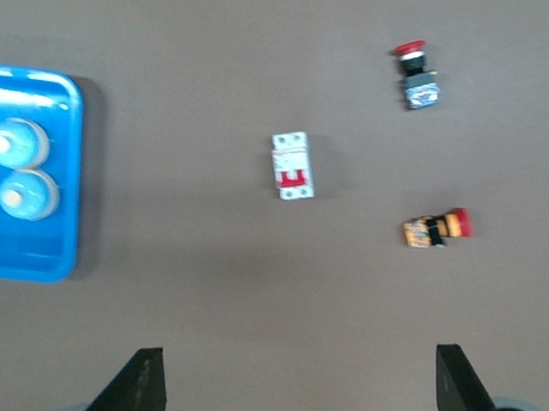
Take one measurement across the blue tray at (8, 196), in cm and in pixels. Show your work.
True size ≈ 26.3 cm
Edge pixels: (5, 278), (15, 67)
Apparent size = sqrt((15 - 5)^2 + (278 - 67)^2) = 211 px
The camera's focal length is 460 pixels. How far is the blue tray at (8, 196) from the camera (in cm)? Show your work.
Depth = focal length * true size / apparent size = 460 * 26.3 / 211 = 57.3 cm
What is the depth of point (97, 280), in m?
0.612
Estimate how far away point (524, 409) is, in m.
0.626
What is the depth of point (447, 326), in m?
0.613
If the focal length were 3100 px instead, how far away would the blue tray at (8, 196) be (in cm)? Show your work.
Depth = focal length * true size / apparent size = 3100 * 26.3 / 211 = 386.4 cm
